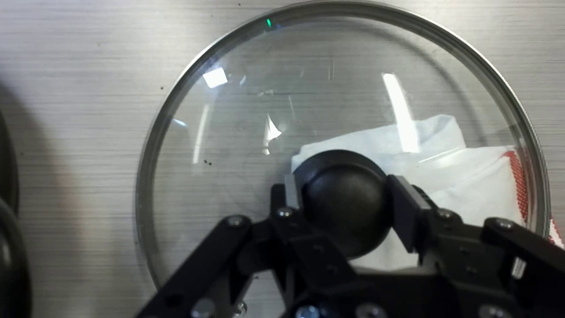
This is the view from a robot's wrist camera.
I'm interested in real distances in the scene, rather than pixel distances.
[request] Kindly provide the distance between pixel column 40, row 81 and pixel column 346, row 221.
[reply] 8.6 in
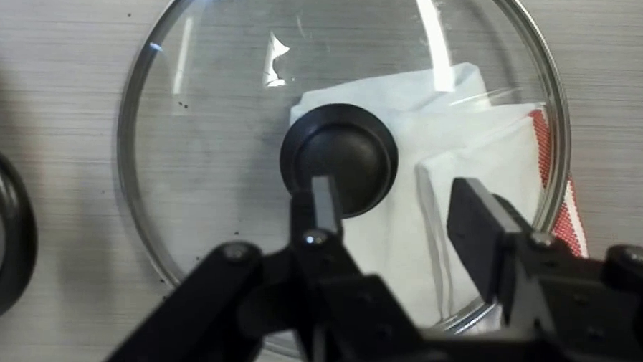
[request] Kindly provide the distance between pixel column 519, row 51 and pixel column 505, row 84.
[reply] 0.8 in
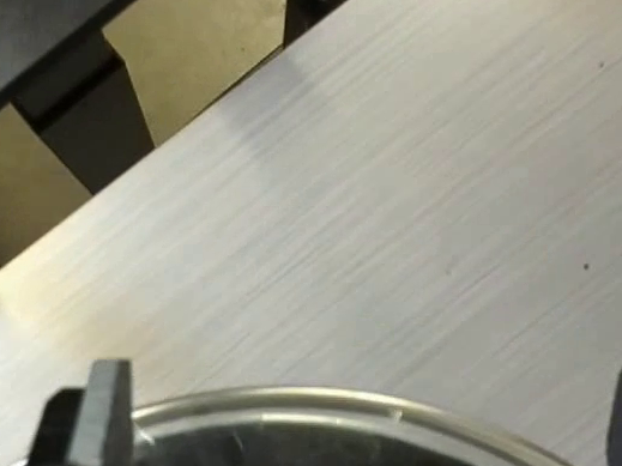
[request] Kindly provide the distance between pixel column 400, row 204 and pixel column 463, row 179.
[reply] 1.0 in
